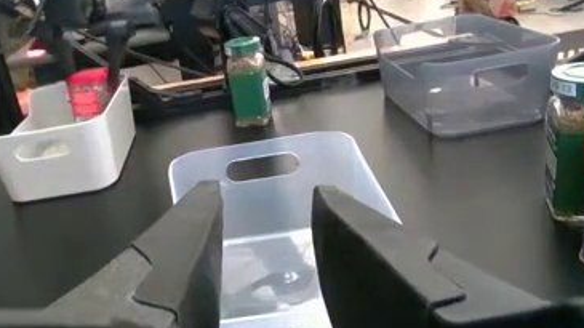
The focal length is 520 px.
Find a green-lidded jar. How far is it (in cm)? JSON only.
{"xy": [247, 61], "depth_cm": 65.1}
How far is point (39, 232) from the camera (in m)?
0.505
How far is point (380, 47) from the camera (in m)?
0.695
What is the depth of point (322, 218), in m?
0.096
